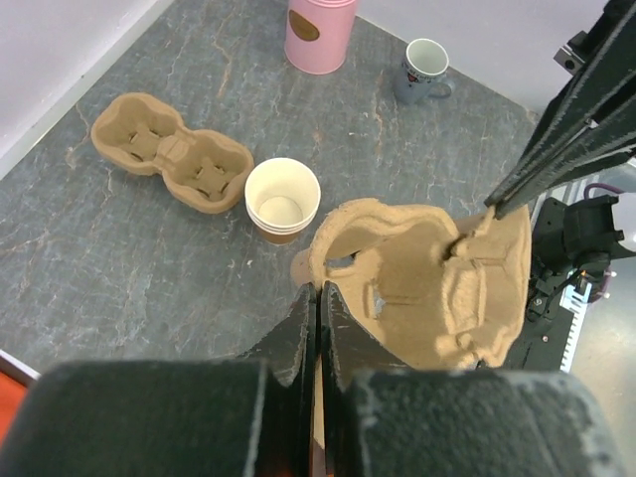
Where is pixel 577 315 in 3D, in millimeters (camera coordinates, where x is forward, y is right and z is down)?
(594, 391, 116)

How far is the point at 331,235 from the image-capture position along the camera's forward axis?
14.6 centimetres

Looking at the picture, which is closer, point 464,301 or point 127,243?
point 464,301

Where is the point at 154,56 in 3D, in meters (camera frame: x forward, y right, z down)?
(0.621, -0.272, -0.296)

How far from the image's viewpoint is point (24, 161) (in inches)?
21.18

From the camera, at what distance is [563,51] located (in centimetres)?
21.0

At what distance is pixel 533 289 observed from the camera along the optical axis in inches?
22.99

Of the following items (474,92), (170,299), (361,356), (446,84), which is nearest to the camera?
(361,356)

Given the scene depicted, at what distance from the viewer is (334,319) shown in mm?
104

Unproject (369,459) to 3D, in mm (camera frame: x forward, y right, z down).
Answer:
(30, 4, 17)

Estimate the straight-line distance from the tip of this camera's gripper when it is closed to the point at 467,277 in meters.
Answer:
0.085

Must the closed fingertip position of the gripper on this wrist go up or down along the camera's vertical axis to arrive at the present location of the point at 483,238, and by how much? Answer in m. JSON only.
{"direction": "up", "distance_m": 0.019}

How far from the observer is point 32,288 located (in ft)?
1.609

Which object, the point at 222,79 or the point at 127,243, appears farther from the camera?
the point at 222,79

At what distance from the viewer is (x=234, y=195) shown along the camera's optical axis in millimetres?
508

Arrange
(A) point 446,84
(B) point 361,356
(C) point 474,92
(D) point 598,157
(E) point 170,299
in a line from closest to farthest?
(B) point 361,356 < (D) point 598,157 < (E) point 170,299 < (A) point 446,84 < (C) point 474,92

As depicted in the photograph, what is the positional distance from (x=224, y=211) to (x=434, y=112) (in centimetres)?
40.3

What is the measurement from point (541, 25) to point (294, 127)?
1.409 ft

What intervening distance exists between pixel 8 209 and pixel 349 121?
1.653 feet

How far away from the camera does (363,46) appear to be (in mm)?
693

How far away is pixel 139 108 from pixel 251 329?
1.122 feet

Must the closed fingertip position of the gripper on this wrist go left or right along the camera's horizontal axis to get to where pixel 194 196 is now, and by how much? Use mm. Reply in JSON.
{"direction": "left", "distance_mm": 164}

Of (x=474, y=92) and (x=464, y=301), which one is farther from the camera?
(x=474, y=92)

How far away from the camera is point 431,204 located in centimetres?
61.7

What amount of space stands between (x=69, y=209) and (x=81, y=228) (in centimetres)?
3.4

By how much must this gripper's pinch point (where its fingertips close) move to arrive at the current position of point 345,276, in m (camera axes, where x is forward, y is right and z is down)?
(0.060, 0.013, 0.001)

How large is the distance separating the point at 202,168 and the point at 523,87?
0.601 meters
